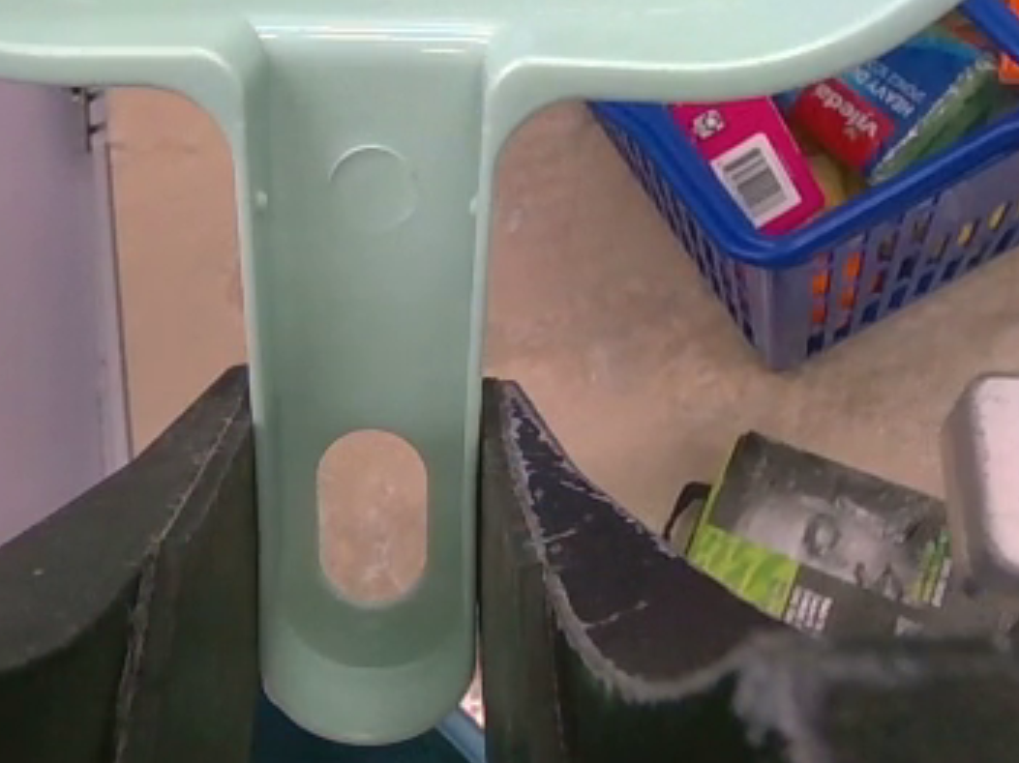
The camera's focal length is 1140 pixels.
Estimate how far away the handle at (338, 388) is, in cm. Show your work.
Actual span ≈ 2.5 cm
Edges: (255, 393), (478, 382)
Apparent span = sqrt((478 - 255)^2 + (393 - 382)^2) = 223 px
Distance = focal length * actual span / apparent span = 1140 * 2.5 / 223 = 12.8 cm
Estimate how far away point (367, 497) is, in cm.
60.1
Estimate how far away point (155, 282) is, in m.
0.708
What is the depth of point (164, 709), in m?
0.078
